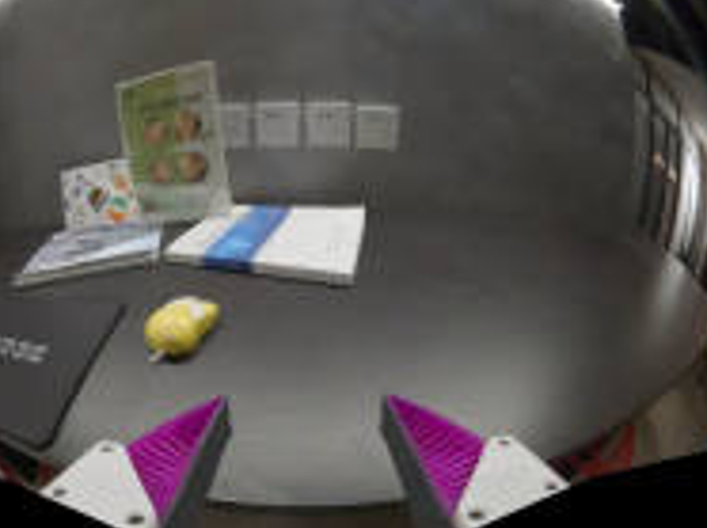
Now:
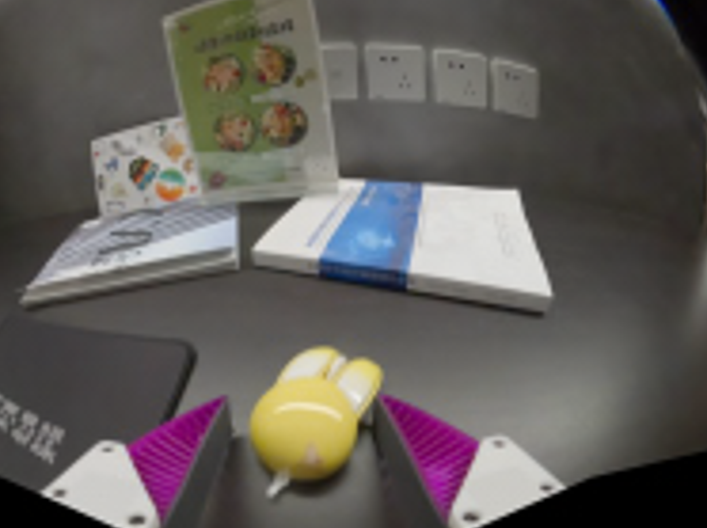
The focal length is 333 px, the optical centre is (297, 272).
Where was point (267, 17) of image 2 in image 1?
[185, 90]
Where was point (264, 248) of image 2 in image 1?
[171, 250]
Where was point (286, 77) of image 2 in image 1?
[195, 135]
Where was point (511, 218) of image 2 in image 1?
[348, 227]
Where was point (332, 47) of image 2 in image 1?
[231, 108]
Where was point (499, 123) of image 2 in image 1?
[361, 156]
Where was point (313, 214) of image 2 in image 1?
[207, 229]
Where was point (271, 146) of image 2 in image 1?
[185, 182]
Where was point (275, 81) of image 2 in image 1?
[188, 137]
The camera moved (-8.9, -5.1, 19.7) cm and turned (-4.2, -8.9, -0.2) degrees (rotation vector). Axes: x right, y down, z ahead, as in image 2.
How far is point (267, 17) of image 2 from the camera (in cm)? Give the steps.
Match in image 1: (185, 90)
Lens distortion: too large to triangulate
Estimated depth ≈ 33.1 cm
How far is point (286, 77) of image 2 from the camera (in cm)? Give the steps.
Match in image 1: (195, 135)
Lens distortion: too large to triangulate
Estimated depth ≈ 37.8 cm
